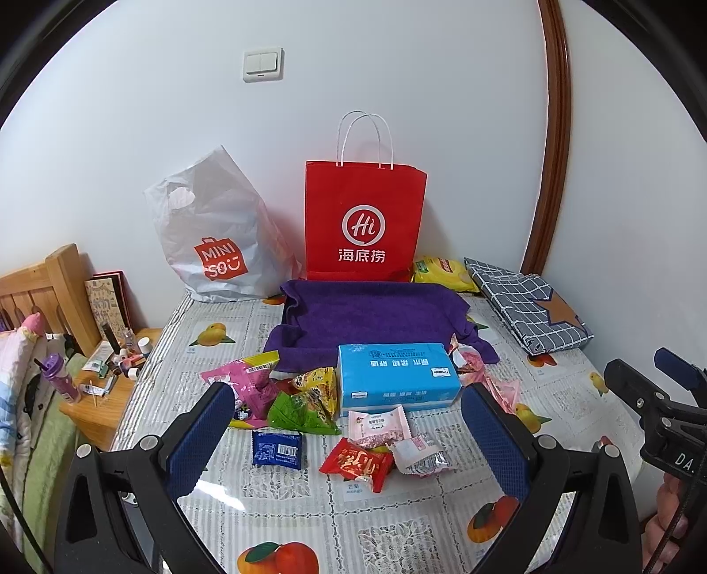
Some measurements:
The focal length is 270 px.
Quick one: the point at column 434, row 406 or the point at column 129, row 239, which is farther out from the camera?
point at column 129, row 239

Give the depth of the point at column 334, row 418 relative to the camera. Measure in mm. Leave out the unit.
329

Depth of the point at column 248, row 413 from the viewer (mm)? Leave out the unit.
304

